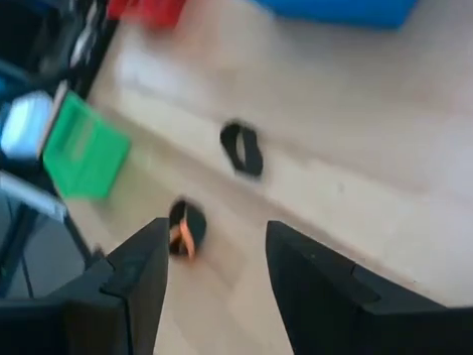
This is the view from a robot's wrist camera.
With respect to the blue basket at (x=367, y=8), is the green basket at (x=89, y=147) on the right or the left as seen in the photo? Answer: left
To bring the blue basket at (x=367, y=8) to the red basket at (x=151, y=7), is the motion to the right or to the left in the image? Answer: left
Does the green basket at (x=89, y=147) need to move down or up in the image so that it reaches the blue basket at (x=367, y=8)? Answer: up
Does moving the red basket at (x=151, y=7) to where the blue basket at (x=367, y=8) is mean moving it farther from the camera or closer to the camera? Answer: closer
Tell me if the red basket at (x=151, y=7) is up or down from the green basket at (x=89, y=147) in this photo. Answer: up
